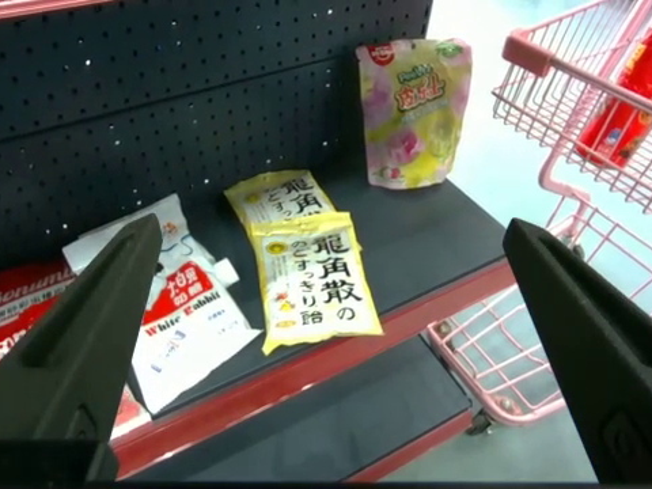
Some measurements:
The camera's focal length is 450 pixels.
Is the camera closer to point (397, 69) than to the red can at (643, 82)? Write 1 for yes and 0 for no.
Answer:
0
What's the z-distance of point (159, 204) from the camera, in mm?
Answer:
562 mm, roughly.
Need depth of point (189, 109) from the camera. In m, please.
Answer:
Its depth is about 0.552 m.
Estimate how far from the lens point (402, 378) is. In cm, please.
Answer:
Approximately 88.1 cm.
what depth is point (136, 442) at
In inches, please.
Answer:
Somewhere near 16.6 in.
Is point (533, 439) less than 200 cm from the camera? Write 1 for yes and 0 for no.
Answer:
1
